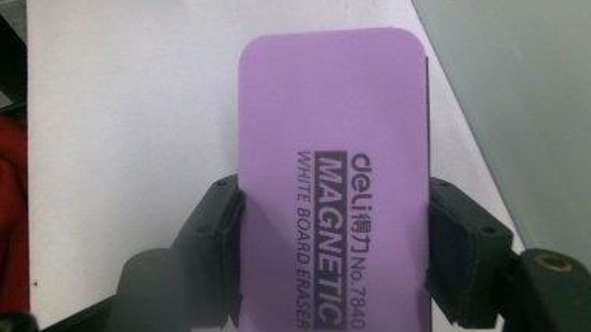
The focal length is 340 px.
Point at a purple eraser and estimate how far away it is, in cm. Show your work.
Position in the image: (334, 155)
Edge pixels: (247, 196), (427, 196)
Span in the image = 427 − 247 = 180 px
Actual span ≈ 4.2 cm
Distance from the camera = focal length × actual span ÷ span in the image = 340 × 4.2 ÷ 180 = 7.9 cm
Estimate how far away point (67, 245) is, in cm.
13.5
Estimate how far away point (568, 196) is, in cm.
11.4
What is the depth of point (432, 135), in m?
0.145
